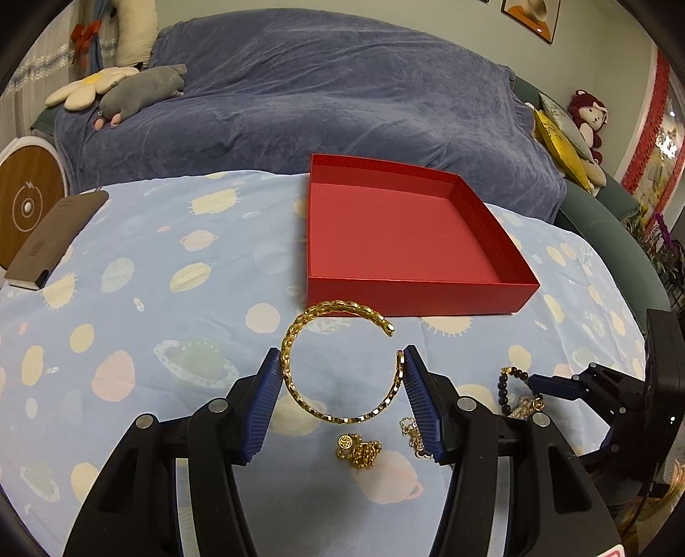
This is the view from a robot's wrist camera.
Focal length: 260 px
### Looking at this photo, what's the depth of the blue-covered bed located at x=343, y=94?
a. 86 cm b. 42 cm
a. 86 cm

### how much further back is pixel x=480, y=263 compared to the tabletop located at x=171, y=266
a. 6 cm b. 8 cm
b. 8 cm

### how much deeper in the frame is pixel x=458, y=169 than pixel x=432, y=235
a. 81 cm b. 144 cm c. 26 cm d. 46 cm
d. 46 cm

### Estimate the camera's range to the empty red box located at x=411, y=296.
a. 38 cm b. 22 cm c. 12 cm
b. 22 cm

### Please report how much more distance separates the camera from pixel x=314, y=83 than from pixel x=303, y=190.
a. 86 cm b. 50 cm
b. 50 cm

